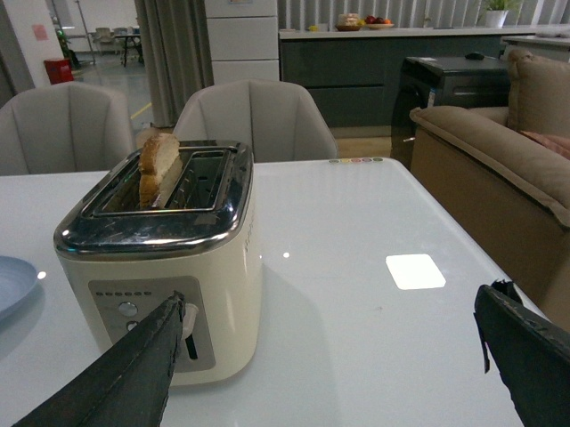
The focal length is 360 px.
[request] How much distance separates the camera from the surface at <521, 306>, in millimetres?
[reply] It's 87 millimetres away.
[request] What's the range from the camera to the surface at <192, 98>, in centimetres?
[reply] Approximately 104.3 centimetres.
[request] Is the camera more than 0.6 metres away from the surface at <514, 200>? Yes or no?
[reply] Yes.
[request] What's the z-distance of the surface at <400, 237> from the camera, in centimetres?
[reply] About 60.1 centimetres.
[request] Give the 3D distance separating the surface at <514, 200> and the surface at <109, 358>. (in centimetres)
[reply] approx 128.2 centimetres
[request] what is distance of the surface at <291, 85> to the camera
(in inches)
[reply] Somewhere near 41.8 inches.
